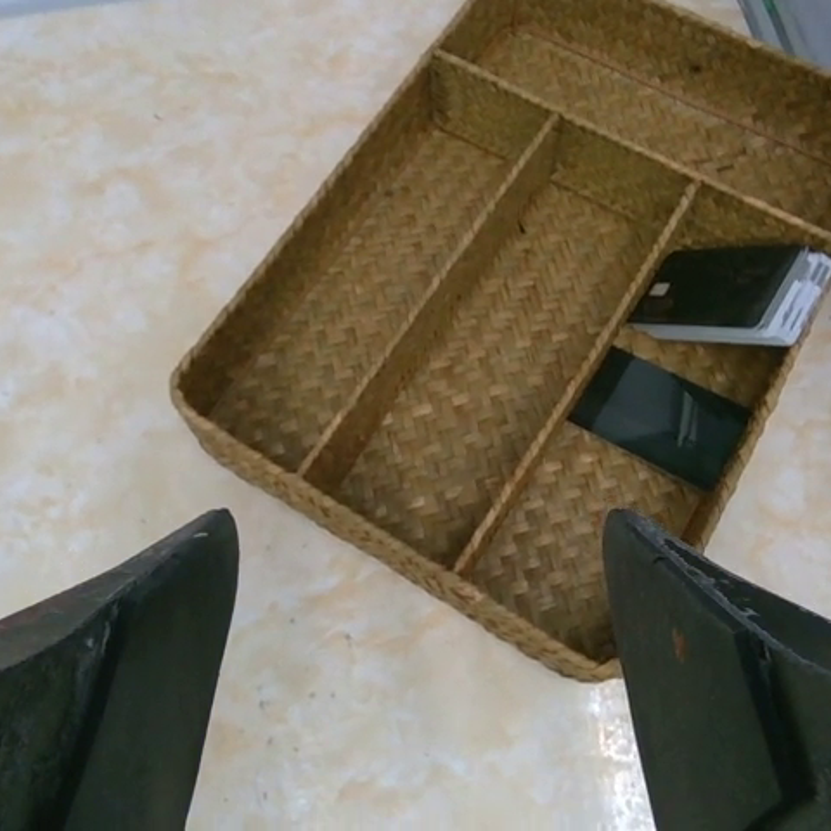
the black card near (646, 411) sideways correction	Right: 0.12 m.
the black card near (646, 411) distance along gripper axis	0.18 m.
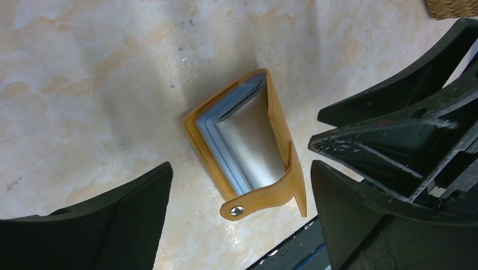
the card holder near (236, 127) distance along gripper axis	0.04 m.
